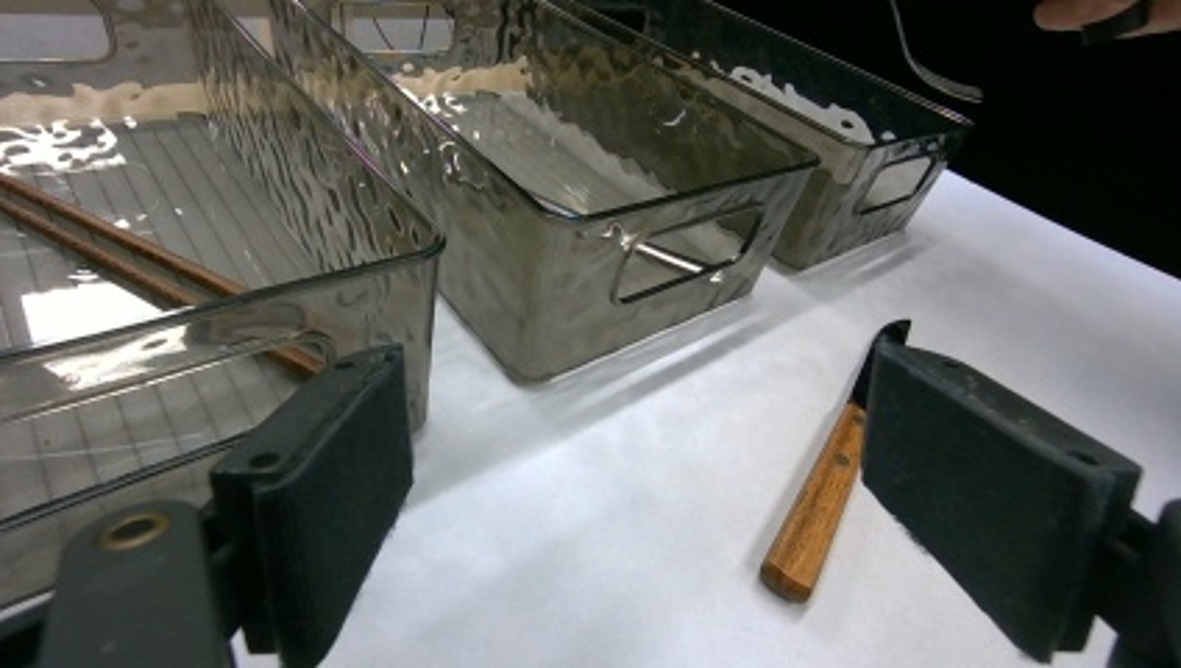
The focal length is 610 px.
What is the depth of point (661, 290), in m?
0.246
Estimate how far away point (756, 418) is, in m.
0.247
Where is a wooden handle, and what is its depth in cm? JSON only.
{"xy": [792, 563], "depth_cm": 18.6}
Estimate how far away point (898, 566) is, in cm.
20.6
